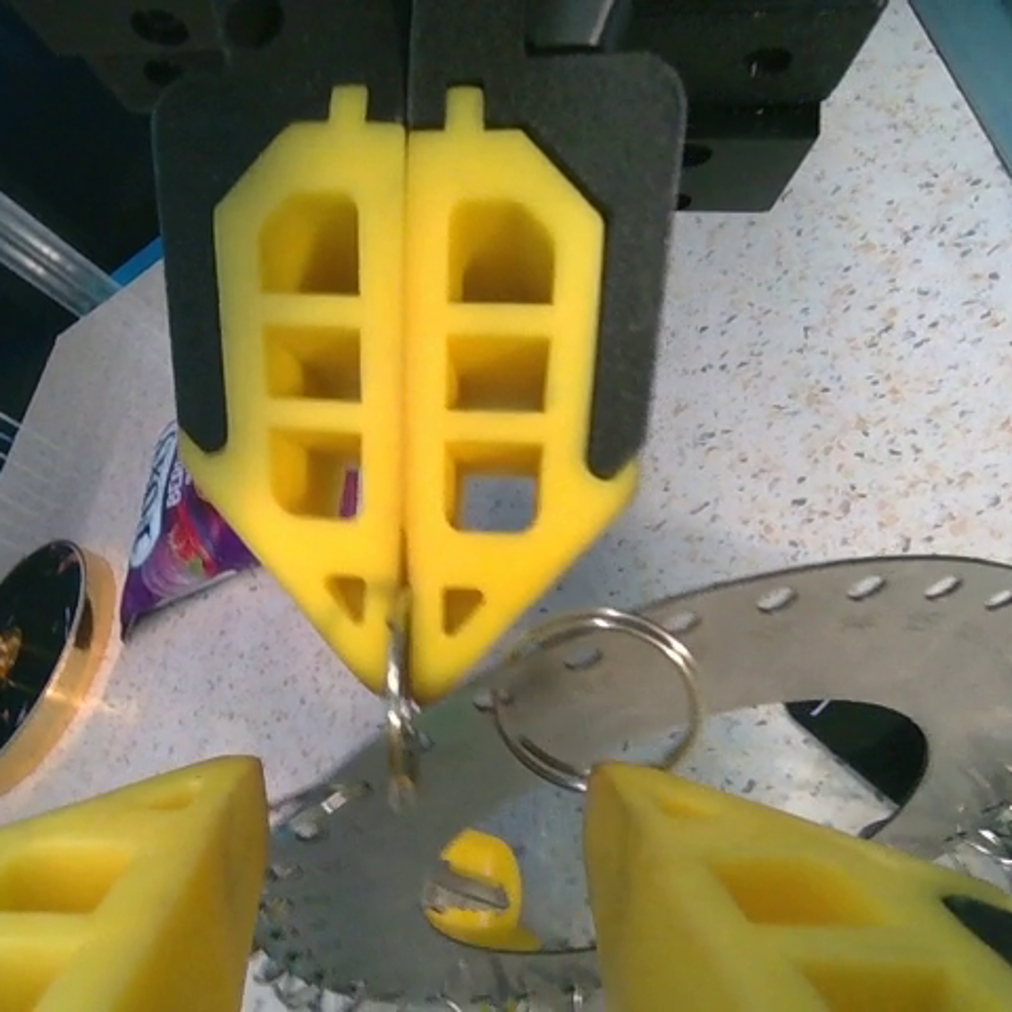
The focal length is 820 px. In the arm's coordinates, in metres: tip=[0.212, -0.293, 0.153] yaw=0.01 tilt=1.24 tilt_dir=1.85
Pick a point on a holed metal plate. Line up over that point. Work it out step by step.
Holed metal plate: pixel (336, 863)
Where the gripper would land: (820, 975)
Error right in the picture ≈ -0.027 m
Error up in the picture ≈ 0.001 m
Picture right, in the arm's axes = (cos(yaw), sin(yaw)) = (cos(0.01), sin(0.01)) = (1.000, 0.010)
Picture up, in the arm's axes = (-sin(yaw), cos(yaw)) = (-0.010, 1.000)
Move = error right * picture right + error up * picture up = -0.027 * (1.000, 0.010) + 0.001 * (-0.010, 1.000) = (-0.027, 0.001) m
Target = tip + move = (0.212, -0.293) + (-0.027, 0.001) = (0.185, -0.292) m
Distance to move = sqrt((-0.027)^2 + 0.001^2) = 0.027 m
Lined up already (within 0.02 m)? 0.027 >= 0.02, so no
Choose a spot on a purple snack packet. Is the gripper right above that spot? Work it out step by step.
Purple snack packet: pixel (186, 547)
Where the gripper would land: (820, 975)
Error right in the picture ≈ -0.229 m
Error up in the picture ≈ 0.196 m
Picture right, in the arm's axes = (cos(yaw), sin(yaw)) = (cos(0.01), sin(0.01)) = (1.000, 0.010)
Picture up, in the arm's axes = (-sin(yaw), cos(yaw)) = (-0.010, 1.000)
Move = error right * picture right + error up * picture up = -0.229 * (1.000, 0.010) + 0.196 * (-0.010, 1.000) = (-0.231, 0.194) m
Target = tip + move = (0.212, -0.293) + (-0.231, 0.194) = (-0.019, -0.099) m
Distance to move = sqrt((-0.231)^2 + 0.194^2) = 0.302 m
Lined up (within 0.02 m)? 0.302 >= 0.02, so no
